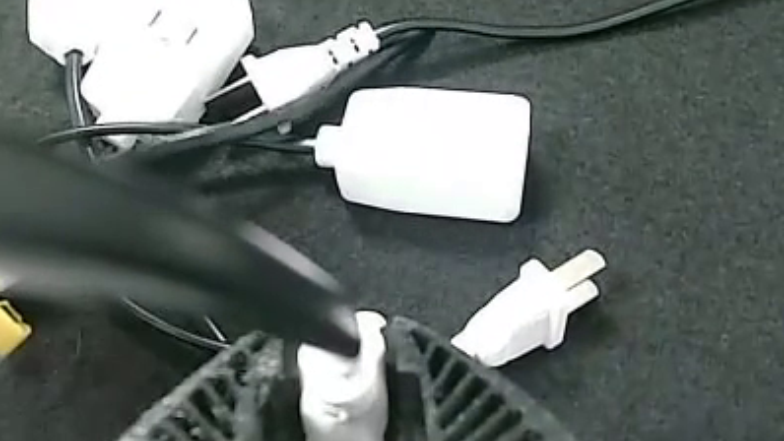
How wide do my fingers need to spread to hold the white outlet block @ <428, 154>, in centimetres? 3.2 centimetres
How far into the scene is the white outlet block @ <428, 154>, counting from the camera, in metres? 0.223 metres
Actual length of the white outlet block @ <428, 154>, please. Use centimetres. 5.6 centimetres
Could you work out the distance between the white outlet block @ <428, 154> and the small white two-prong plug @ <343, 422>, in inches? 4.4 inches
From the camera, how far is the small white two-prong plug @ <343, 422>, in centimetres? 12.0 centimetres
